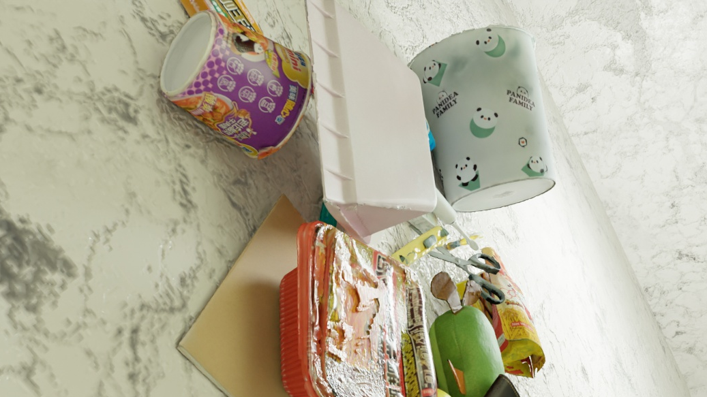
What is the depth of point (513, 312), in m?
0.938
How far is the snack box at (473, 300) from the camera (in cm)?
101.1
